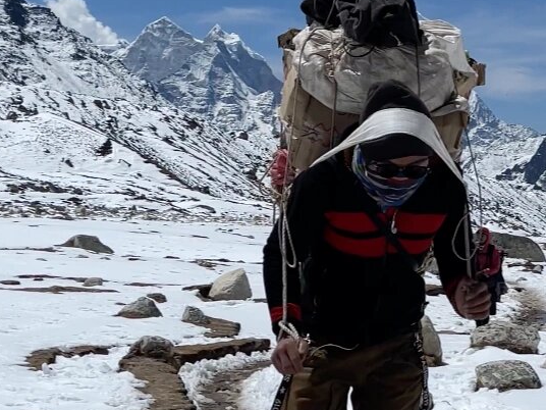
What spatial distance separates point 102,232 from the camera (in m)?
49.9

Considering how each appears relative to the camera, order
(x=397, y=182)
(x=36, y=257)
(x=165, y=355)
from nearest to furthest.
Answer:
(x=397, y=182) < (x=165, y=355) < (x=36, y=257)

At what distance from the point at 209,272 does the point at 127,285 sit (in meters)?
6.14

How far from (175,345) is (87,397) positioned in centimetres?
450

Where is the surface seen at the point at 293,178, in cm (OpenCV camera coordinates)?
(14, -16, 577)

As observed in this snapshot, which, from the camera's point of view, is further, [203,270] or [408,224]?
[203,270]

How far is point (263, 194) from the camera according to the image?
6442mm

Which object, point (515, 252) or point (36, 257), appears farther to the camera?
point (515, 252)

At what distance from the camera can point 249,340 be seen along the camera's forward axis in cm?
1729

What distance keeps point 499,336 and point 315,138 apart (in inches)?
421

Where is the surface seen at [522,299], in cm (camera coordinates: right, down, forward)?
(790, 299, 2812)

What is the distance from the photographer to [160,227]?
188ft

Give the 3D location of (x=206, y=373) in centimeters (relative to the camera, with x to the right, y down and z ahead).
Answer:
(-107, 276, 1489)

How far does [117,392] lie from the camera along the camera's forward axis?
40.2 ft

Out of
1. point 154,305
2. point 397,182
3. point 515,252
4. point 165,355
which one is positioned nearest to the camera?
point 397,182

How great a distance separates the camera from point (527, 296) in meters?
28.9

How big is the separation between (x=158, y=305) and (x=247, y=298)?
3108 millimetres

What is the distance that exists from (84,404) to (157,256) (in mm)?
27524

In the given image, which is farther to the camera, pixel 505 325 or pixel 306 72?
pixel 505 325

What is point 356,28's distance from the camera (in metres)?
5.44

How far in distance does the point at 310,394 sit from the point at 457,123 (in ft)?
6.40

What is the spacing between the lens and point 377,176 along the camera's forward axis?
16.9ft

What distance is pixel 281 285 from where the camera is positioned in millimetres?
5507
